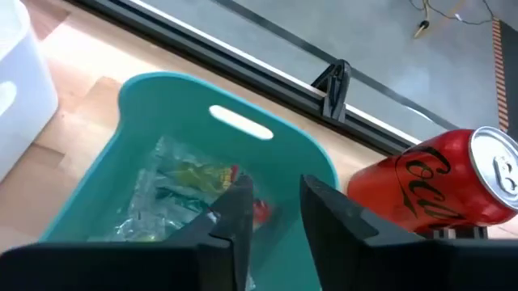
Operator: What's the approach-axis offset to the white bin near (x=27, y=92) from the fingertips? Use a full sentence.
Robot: For the fingertips to be even with the white bin near (x=27, y=92), the arm must advance 6.5 cm.
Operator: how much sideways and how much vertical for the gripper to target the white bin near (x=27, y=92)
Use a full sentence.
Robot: The in-plane displacement between the gripper axis and the white bin near (x=27, y=92) amounts to 15.1 cm left and 2.9 cm up.
